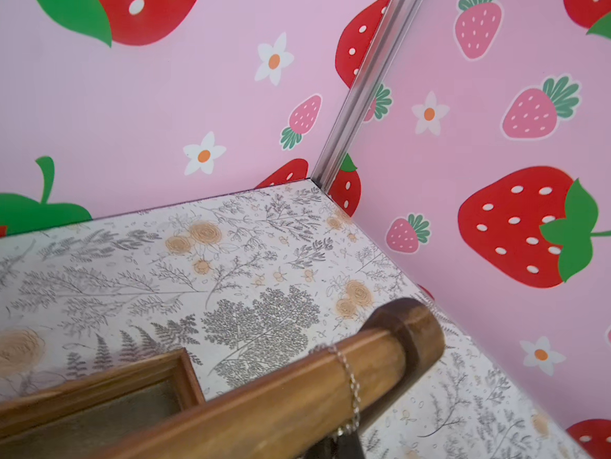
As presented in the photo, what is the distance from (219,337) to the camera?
1.138 ft

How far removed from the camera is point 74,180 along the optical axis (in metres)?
0.382

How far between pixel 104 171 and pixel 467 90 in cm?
47.8

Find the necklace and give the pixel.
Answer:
(353, 383)

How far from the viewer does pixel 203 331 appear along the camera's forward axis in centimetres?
34.5

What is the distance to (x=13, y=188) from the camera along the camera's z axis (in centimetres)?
34.9

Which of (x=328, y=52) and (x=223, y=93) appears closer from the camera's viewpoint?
(x=223, y=93)

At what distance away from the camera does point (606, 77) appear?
387mm

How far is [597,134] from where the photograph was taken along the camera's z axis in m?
0.404

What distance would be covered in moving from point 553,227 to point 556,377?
0.729 ft

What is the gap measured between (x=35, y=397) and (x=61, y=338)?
55 millimetres

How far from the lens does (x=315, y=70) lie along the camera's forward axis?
507 mm

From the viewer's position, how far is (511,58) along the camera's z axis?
449 millimetres

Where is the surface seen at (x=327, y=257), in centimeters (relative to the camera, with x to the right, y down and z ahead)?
(3.3, 3.8, 48.9)

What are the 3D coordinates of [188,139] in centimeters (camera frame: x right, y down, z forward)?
(-13.8, -10.1, 44.2)

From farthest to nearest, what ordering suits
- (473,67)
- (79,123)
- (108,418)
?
(473,67)
(79,123)
(108,418)

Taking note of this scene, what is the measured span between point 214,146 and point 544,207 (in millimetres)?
460

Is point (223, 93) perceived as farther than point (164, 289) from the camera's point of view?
Yes
